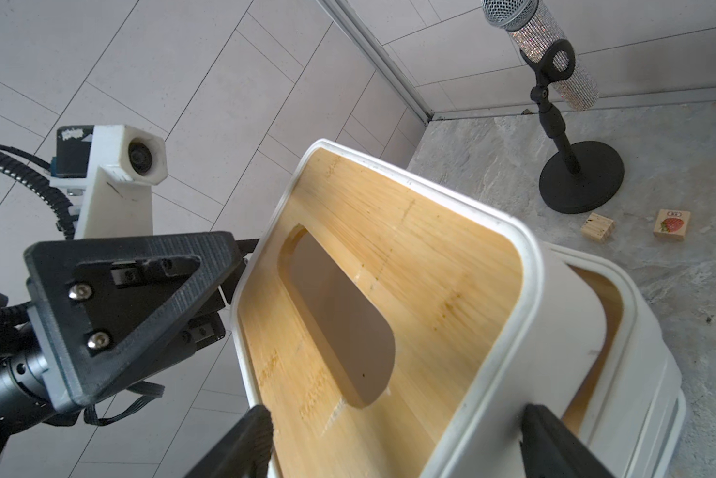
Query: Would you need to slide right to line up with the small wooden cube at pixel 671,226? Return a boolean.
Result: true
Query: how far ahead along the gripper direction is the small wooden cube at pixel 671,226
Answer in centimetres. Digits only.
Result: 29.5
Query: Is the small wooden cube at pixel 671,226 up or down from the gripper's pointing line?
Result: down
